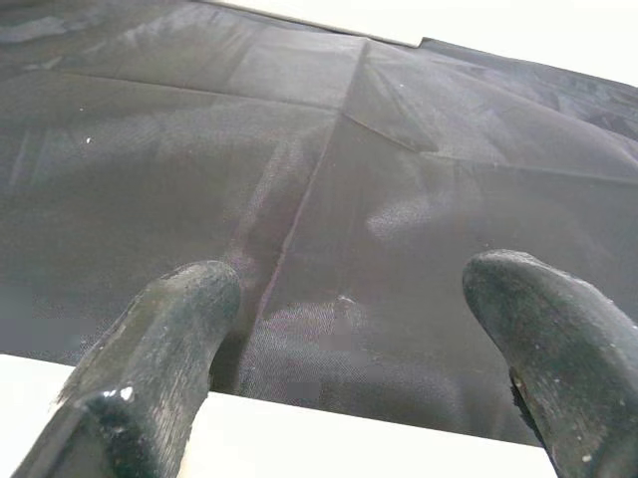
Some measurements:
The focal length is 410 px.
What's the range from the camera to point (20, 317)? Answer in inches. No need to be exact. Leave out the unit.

5

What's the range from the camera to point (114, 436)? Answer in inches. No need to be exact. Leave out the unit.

2

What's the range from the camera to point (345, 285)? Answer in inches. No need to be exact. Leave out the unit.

7

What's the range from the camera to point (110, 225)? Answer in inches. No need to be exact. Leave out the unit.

7

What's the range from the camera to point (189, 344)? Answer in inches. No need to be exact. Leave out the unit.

3

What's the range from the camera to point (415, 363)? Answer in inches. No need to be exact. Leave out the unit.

5

